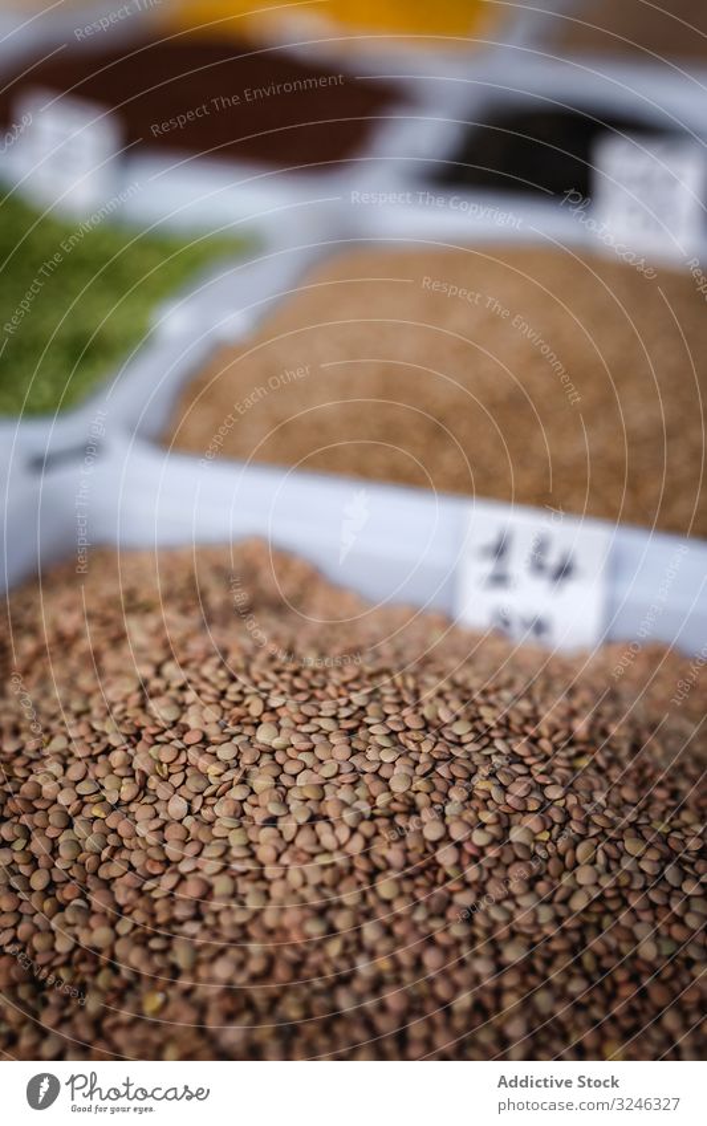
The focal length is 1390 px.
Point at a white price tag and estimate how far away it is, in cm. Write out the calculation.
Position in the image: (533, 576)
Endpoints: (464, 545), (605, 605)
Apparent span = sqrt((605 - 464)^2 + (605 - 545)^2) = 153 px
Actual span ≈ 6.2 cm
Depth = focal length * actual span / apparent span = 1390 * 6.2 / 153 = 56.3 cm
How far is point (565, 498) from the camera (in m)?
0.611
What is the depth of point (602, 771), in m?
0.496
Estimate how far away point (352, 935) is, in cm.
44.7
